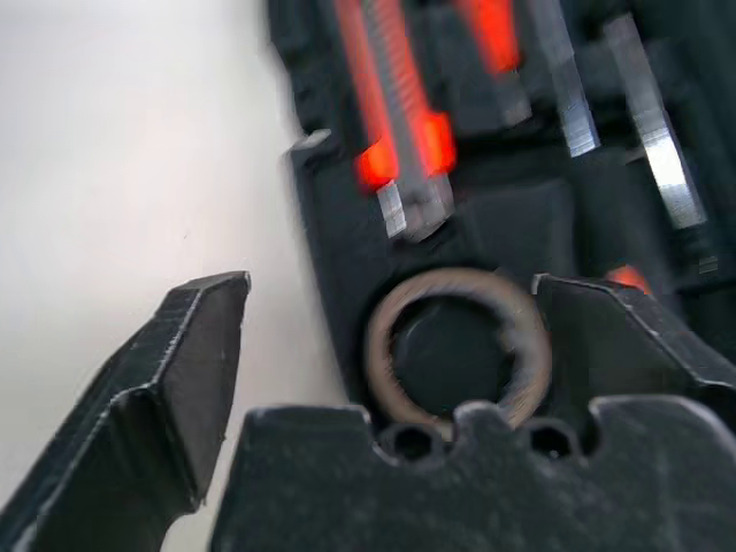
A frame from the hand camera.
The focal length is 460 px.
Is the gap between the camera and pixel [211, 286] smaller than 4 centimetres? no
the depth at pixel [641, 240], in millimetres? Roughly 136 millimetres from the viewpoint.
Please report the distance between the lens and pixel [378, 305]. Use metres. About 0.130 metres from the camera.
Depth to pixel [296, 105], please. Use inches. Depth: 5.6 inches.
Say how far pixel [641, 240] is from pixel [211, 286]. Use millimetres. My estimate is 124 millimetres.
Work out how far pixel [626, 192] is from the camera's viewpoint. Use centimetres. 14.1 centimetres, roughly.
